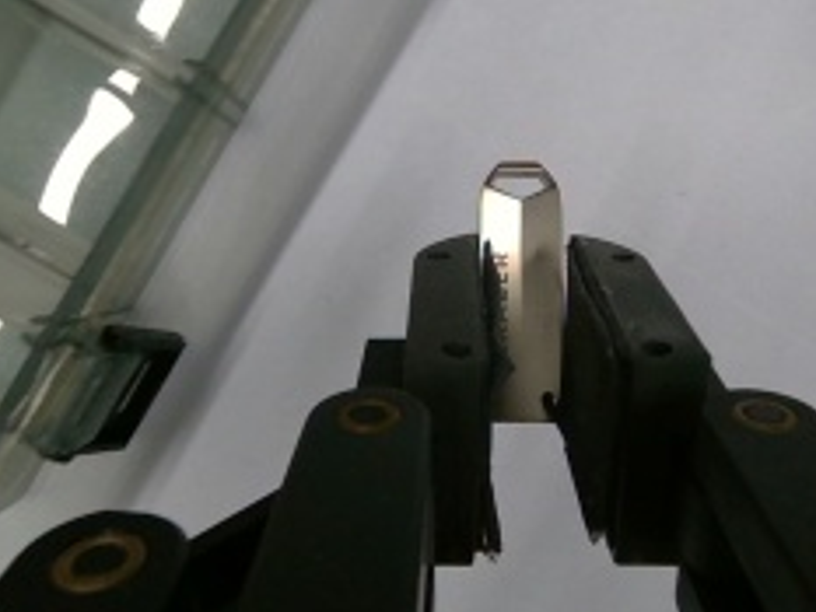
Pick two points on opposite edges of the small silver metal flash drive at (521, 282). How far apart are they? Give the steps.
Real span: about 3.6 cm
Opposite edges: (521, 162), (521, 421)
Span in pixels = 421 - 162 = 259 px
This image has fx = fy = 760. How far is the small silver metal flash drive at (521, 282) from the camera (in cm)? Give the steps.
Depth = focal length * real span / span in pixels = 760 * 3.6 / 259 = 10.6 cm
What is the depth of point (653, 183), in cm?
17.0
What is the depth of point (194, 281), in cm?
16.4
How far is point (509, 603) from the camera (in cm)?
17.4
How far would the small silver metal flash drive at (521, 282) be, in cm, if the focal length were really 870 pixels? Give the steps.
Depth = focal length * real span / span in pixels = 870 * 3.6 / 259 = 12.1 cm
